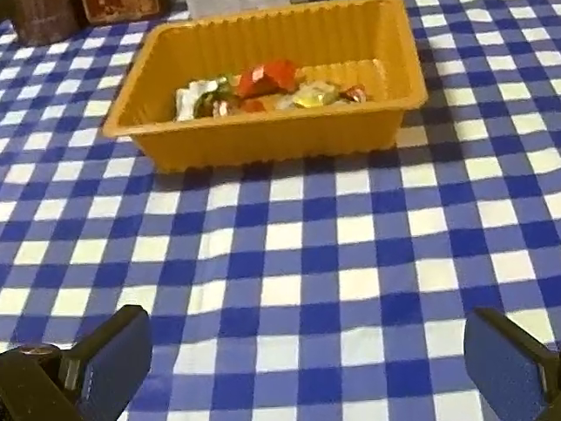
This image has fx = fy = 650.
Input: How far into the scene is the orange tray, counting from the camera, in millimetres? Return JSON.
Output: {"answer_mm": 684}
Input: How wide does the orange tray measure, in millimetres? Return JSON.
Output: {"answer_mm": 272}
